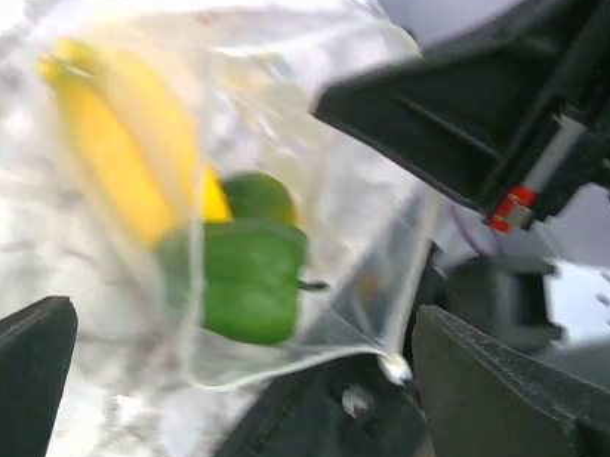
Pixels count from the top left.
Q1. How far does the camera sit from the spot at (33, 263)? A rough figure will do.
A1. 0.36 m

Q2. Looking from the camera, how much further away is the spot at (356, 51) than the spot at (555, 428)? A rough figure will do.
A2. 0.53 m

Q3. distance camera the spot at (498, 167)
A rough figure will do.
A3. 0.23 m

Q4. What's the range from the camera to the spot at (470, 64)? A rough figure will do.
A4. 0.22 m

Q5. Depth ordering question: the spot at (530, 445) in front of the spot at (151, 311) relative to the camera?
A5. Yes

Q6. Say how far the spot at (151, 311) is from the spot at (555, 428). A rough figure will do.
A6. 0.36 m

